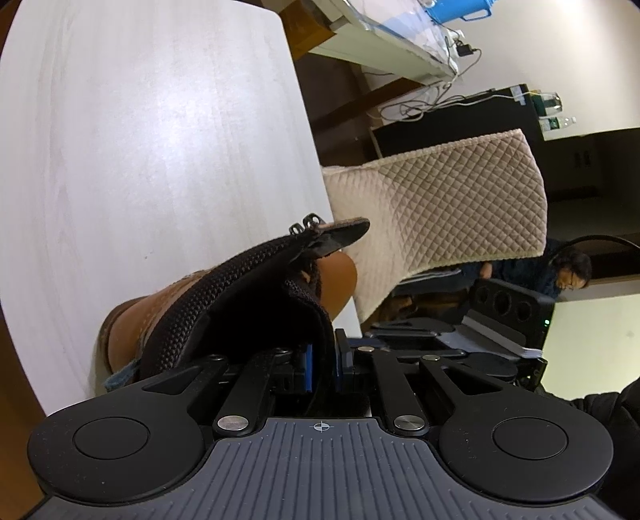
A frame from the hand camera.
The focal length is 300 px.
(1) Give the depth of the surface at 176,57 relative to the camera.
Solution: Roughly 9.3 in.
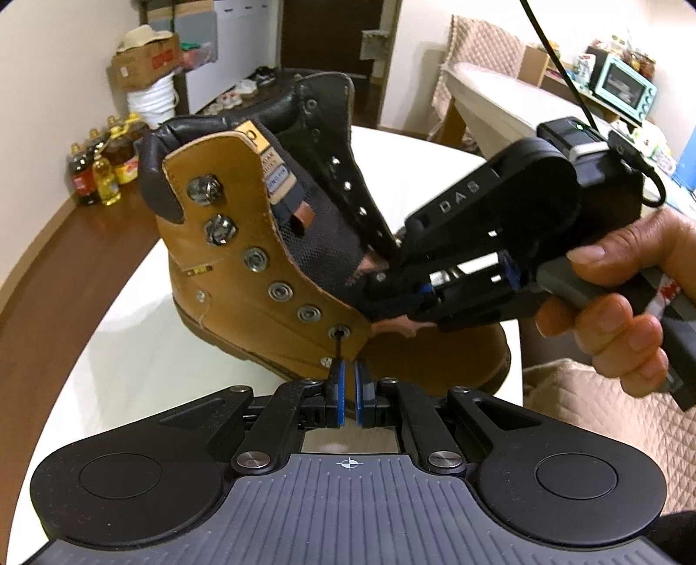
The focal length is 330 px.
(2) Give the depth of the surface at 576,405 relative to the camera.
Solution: Roughly 18.2 in.
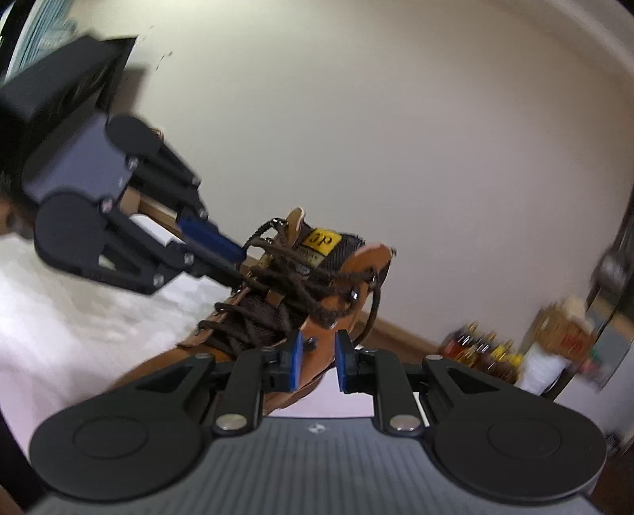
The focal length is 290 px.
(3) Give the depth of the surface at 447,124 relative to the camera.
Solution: Roughly 62.0 in.
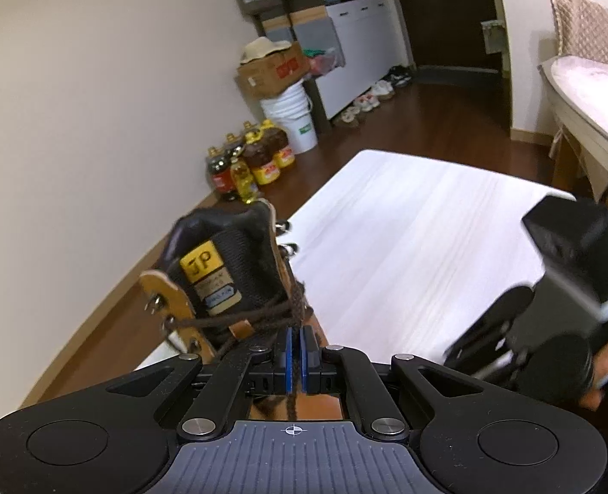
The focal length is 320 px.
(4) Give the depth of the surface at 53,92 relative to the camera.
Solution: Roughly 44.2 in.
